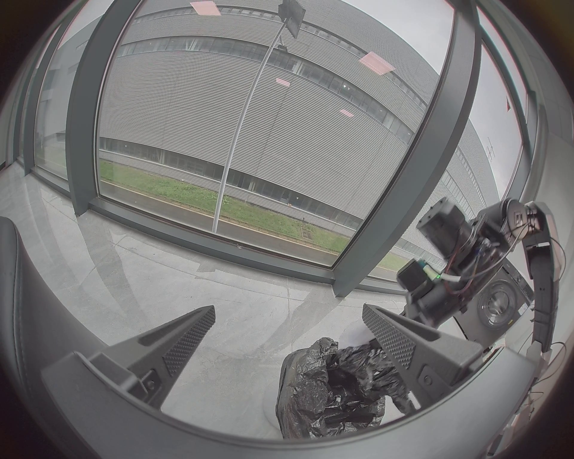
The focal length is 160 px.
Operator: What's the 3D distance pixel 214,148 to pixel 420,165?
Robot: I get 74.0 cm.
Operator: What's the 3D distance pixel 309,132 to pixel 273,127?
Robot: I get 12.4 cm.
Operator: What's the 3D distance pixel 379,160 to pixel 322,157?
Robot: I get 23.0 cm.
Operator: How far away from the viewer does pixel 379,160 sit?
Robot: 51.4 cm.
Operator: How far from the camera would you say pixel 322,157 is?
Robot: The depth is 52.1 cm.
Operator: From the camera, how far is pixel 214,148?
Robot: It's 49.0 cm away.
Operator: From this vantage point, how far off is pixel 199,119?
Robot: Its depth is about 44.0 cm.
